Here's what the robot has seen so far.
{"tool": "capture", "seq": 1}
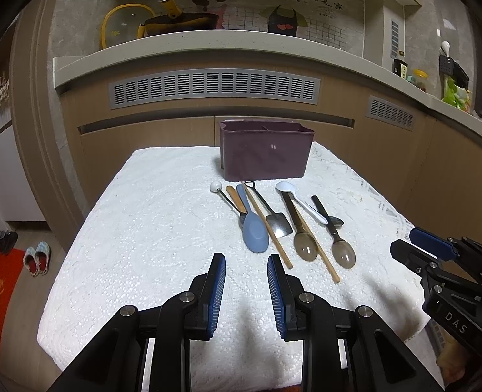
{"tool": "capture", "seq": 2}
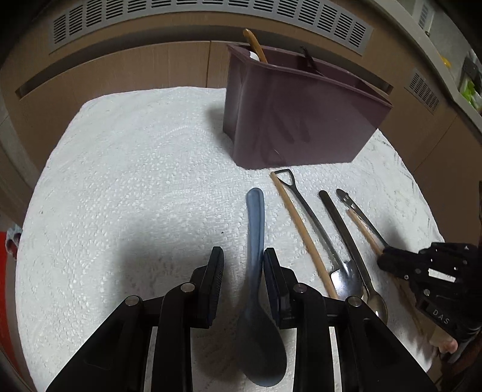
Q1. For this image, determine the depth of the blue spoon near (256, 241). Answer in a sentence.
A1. The depth is 0.148 m.

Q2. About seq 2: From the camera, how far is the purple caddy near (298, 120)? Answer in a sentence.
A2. That's 0.149 m.

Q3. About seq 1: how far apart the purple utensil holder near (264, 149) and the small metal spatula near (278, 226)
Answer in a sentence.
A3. I get 0.166 m.

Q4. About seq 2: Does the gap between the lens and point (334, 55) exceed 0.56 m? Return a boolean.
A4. False

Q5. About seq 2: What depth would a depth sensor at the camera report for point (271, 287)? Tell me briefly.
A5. Somewhere near 0.089 m.

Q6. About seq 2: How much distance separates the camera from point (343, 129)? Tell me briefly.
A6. Approximately 0.171 m.

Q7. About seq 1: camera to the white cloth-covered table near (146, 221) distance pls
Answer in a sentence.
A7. The camera is 0.302 m from the white cloth-covered table near (146, 221).

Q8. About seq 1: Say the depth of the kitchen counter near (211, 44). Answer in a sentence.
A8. The depth is 0.395 m.

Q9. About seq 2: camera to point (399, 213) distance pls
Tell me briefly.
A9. Depth: 0.194 m.

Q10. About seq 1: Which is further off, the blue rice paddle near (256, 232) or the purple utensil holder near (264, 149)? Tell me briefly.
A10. the purple utensil holder

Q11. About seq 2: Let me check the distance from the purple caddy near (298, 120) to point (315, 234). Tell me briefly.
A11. Estimated: 0.106 m.

